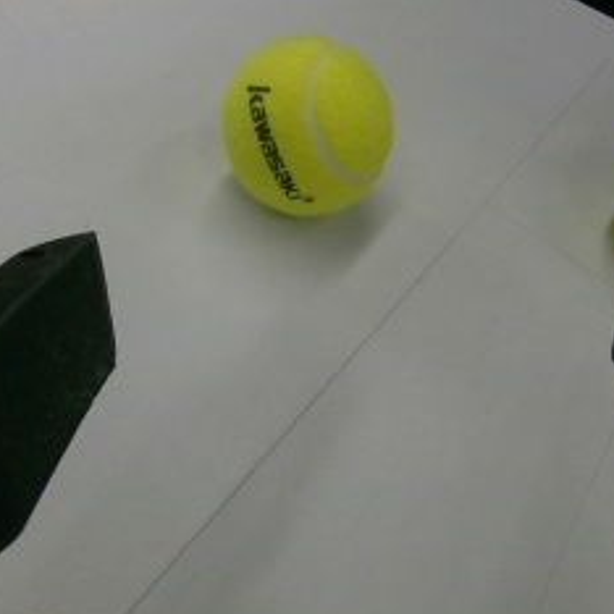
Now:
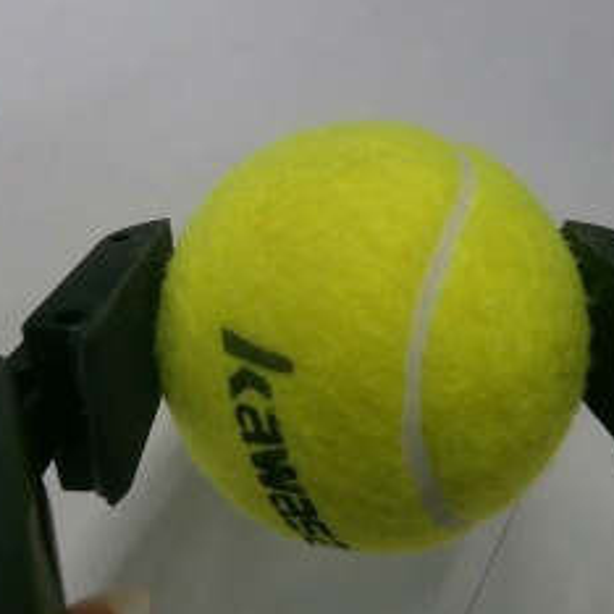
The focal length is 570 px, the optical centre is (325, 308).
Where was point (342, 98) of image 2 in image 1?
hidden
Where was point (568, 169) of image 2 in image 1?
[484, 115]
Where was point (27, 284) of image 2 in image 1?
[151, 135]
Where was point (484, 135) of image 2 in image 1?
[428, 93]
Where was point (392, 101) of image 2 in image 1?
hidden
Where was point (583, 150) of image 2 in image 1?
[496, 107]
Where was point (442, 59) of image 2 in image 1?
[405, 53]
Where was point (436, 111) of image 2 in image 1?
[398, 79]
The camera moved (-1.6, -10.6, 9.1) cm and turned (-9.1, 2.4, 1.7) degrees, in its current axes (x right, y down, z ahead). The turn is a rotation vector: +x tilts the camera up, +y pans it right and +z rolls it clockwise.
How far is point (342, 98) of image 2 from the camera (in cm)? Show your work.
Same point in image 1: hidden, so can't triangulate
Estimated depth ≈ 19.1 cm
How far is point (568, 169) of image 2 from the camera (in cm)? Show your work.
Same point in image 1: (484, 115)
Lens distortion: small
Corrected for the turn = (484, 115) rotated by (9.1, -2.4, -1.7) degrees = (461, 6)
Shift in y = 6 - 169 = -163 px
Pixels from centre = 6 - 308 = -302 px
Depth = (focal length * move down - pixels from centre * move ahead) / shift = (570 * (-10.6) - (-302) * 9.1) / (-163) = (-6042 - (-2748.2)) / (-163) = -3293.8 / (-163) = 20.2 cm
